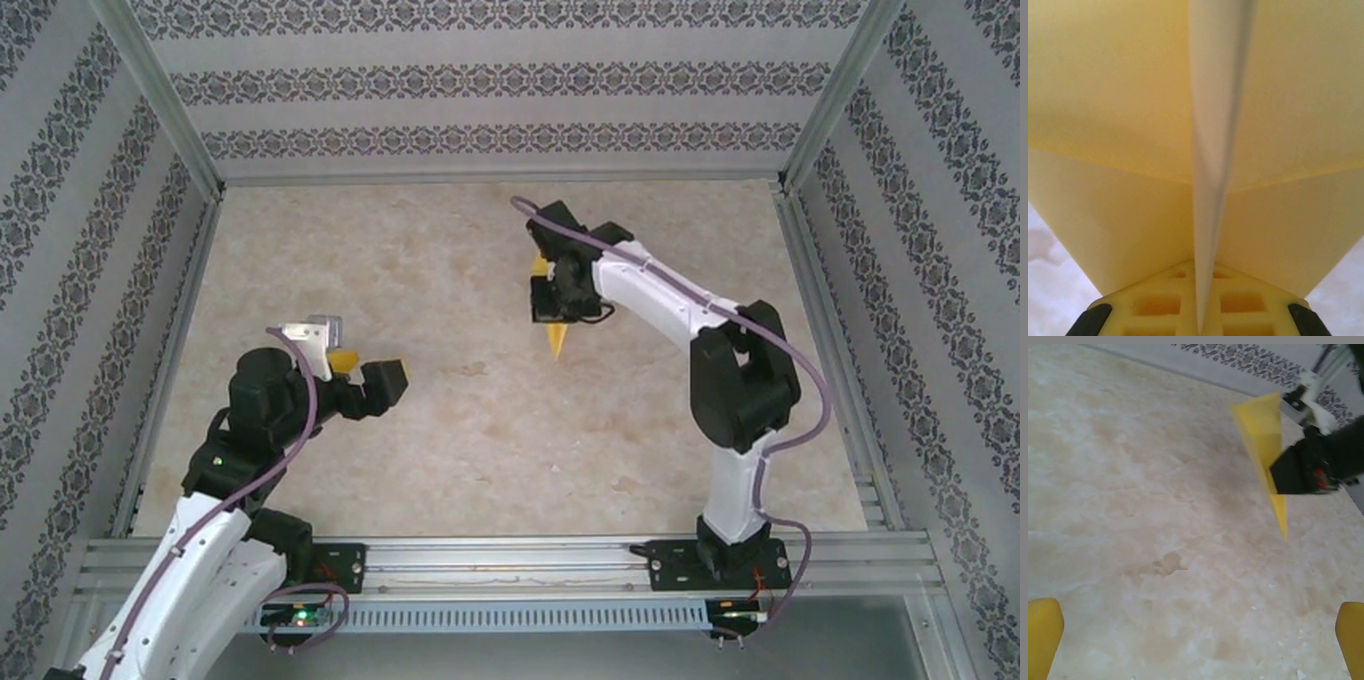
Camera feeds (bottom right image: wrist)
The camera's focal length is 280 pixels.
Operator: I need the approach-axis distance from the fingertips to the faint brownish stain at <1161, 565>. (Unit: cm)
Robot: 20
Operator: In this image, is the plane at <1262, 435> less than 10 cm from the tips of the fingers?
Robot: no
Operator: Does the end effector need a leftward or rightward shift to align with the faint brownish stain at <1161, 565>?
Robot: left
